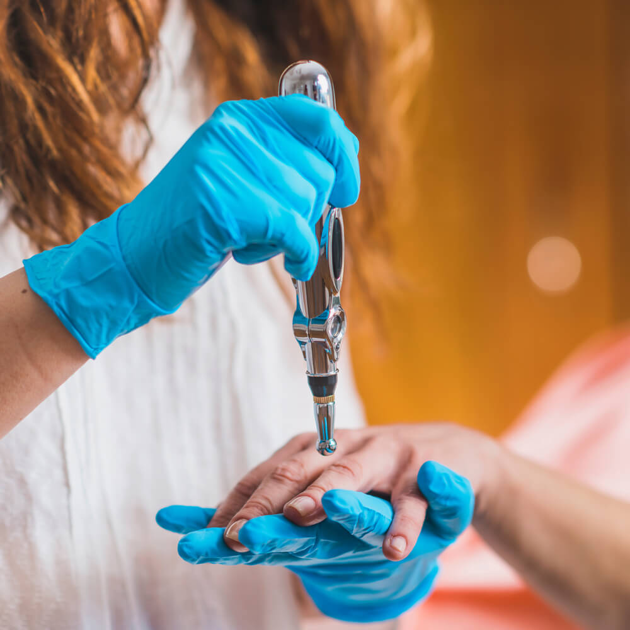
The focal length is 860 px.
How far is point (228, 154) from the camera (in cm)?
41.7
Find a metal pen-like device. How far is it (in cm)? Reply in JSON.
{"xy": [326, 278], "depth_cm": 45.0}
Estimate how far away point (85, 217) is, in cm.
55.9
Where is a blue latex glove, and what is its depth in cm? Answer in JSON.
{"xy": [205, 216], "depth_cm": 40.7}
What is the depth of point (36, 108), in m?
0.530
